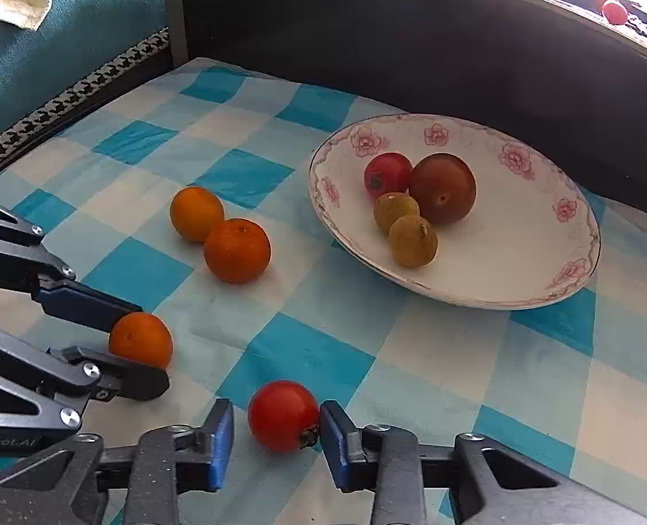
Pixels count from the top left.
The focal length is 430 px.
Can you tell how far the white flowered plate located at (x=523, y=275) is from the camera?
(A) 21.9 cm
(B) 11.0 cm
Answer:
(A)
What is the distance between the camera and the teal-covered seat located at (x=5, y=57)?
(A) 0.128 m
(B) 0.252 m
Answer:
(B)
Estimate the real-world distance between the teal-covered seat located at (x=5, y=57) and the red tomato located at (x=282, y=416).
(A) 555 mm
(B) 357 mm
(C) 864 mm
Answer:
(B)
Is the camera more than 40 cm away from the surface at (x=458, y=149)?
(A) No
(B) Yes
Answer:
(A)
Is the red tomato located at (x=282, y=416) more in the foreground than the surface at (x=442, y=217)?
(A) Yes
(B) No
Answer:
(A)
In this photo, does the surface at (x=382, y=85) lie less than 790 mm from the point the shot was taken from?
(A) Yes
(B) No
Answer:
(A)
